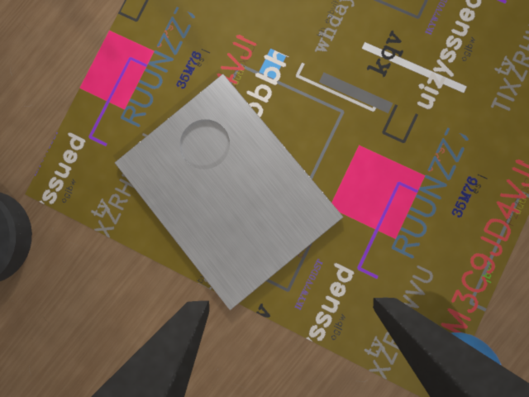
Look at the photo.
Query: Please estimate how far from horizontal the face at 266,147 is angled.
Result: 0 degrees
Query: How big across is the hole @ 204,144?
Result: 47 millimetres
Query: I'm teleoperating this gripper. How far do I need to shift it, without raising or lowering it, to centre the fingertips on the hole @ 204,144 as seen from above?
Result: 121 millimetres
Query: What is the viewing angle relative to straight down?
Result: 4 degrees
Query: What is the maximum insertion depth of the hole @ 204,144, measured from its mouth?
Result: 4 millimetres
